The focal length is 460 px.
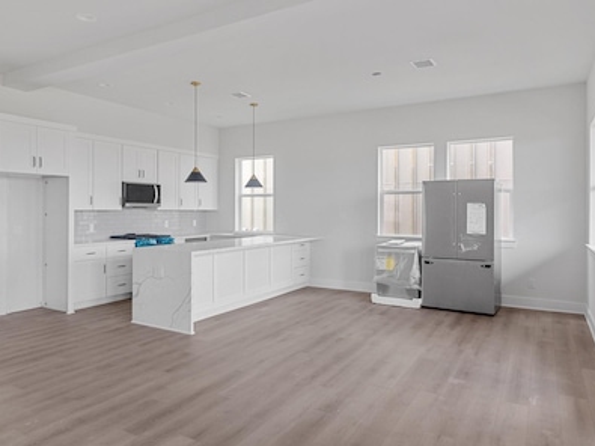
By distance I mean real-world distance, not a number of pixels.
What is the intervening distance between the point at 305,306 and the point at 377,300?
3.53ft

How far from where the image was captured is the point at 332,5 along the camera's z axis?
10.9 feet

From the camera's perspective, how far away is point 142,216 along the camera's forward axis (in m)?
7.32

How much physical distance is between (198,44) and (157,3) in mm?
550

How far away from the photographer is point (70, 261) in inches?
227

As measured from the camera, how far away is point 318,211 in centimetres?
793

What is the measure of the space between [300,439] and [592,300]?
4060 mm

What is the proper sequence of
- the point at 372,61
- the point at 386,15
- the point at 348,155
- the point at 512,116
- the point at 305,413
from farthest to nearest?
the point at 348,155 > the point at 512,116 > the point at 372,61 > the point at 386,15 > the point at 305,413

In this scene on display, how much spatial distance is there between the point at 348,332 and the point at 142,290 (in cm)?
238

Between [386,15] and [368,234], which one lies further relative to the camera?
[368,234]

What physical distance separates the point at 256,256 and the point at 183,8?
351cm

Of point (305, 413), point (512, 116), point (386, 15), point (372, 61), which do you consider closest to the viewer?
point (305, 413)

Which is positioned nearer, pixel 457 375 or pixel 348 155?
pixel 457 375

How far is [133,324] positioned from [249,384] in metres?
2.29

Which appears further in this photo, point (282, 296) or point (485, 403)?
point (282, 296)

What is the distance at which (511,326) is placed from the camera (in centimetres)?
552

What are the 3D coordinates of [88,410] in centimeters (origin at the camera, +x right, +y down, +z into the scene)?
(-140, 124, 306)

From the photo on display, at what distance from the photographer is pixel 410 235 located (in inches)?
285

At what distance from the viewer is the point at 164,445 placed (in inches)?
105

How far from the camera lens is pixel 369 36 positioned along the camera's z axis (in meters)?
4.26

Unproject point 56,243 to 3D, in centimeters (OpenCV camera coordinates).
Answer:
(-316, 26, 587)

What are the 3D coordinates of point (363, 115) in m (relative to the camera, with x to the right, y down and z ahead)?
(1.05, -1.75, 7.49)

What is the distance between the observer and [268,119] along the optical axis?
814 cm
